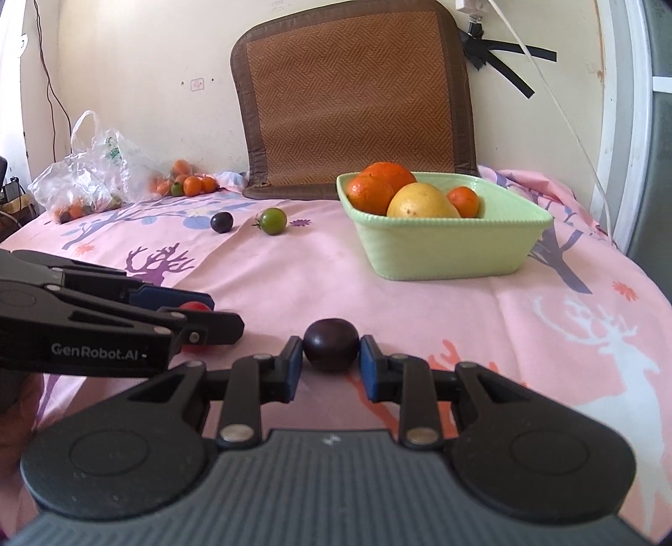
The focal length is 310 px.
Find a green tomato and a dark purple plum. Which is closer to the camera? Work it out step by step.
Green tomato: at (273, 221), depth ~ 31.4 cm
Dark purple plum: at (331, 345), depth ~ 14.1 cm
Comparison: 14.1 < 31.4
Answer: dark purple plum
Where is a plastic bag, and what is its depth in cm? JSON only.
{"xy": [84, 177], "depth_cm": 48.5}
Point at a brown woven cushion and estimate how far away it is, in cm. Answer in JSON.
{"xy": [357, 101], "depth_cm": 44.3}
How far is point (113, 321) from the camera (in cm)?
9.2
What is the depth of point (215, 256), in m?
0.272
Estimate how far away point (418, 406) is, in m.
0.068
